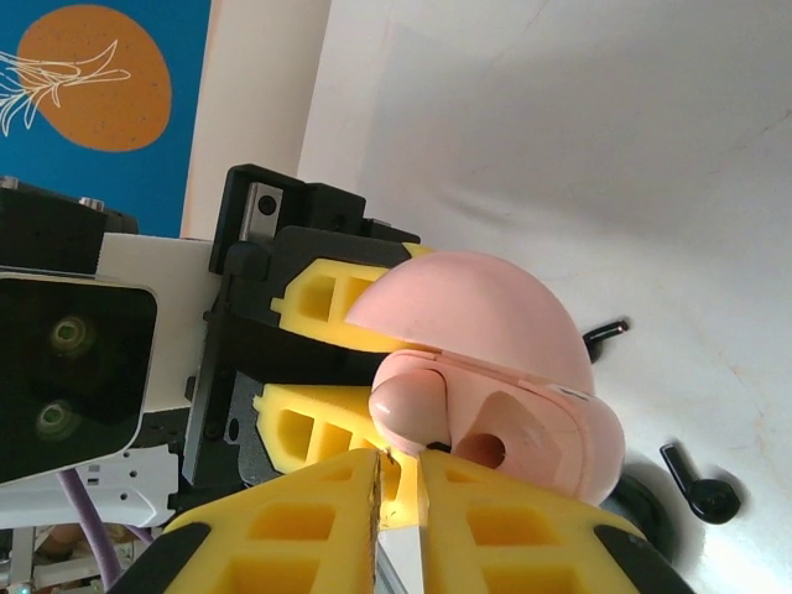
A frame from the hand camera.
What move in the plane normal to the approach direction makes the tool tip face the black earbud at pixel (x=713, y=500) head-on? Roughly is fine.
Right 12 centimetres, down 8 centimetres.

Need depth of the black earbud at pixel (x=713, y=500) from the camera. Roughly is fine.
Approx. 18 centimetres.

